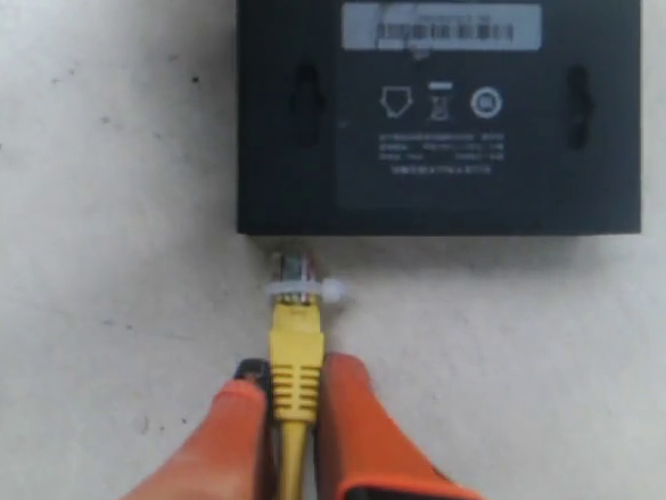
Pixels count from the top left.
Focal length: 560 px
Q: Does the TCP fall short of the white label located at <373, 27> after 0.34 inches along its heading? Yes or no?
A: Yes.
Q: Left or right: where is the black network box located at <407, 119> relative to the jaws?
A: right
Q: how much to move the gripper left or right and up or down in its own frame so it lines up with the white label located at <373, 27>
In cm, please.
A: right: 1.6, then up: 7.4
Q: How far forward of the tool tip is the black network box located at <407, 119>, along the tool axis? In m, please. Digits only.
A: 0.013
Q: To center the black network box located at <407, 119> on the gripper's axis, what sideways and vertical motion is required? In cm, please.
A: right: 2.2, then up: 5.7
